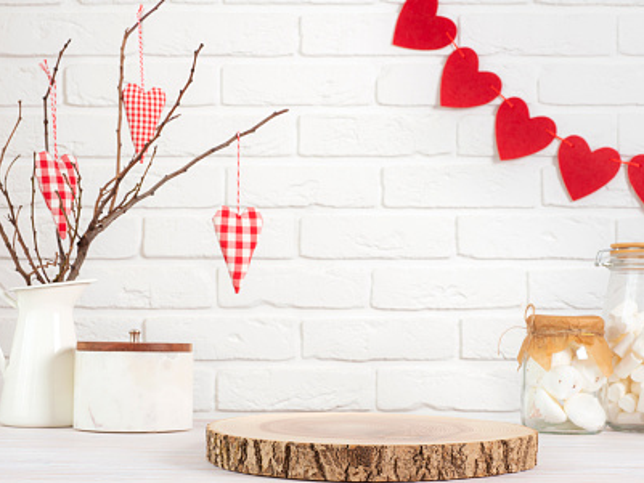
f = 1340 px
- Give me the depth of the point at <593, 132>. Measure in feet.
- Depth: 6.0 feet.
- Find the distance between the white ceramic pitcher and the camera. Measure in feet.
- The white ceramic pitcher sits about 5.2 feet away.
- ok so the point at <612, 230> and the white ceramic canister, which one is further away from the camera in this shot
- The point at <612, 230>.
